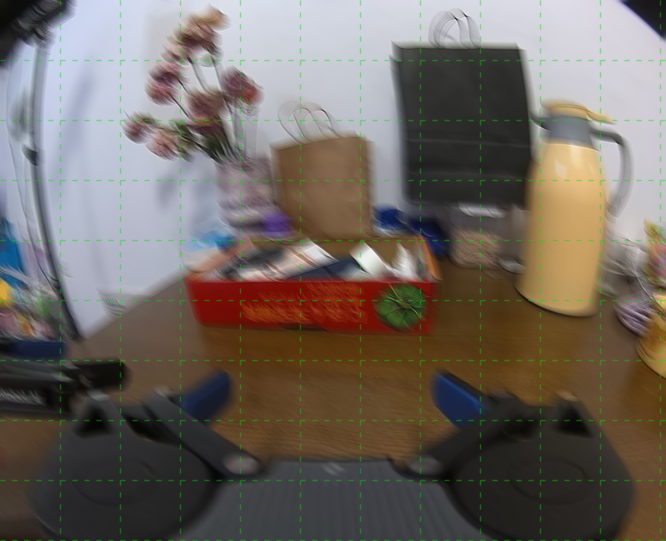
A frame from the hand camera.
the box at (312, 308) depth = 38 cm
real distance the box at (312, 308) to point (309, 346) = 5 cm
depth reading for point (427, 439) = 22 cm
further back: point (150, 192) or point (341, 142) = point (150, 192)
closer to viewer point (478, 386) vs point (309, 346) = point (478, 386)
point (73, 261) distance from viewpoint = 112 cm
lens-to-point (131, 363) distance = 34 cm
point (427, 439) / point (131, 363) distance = 36 cm
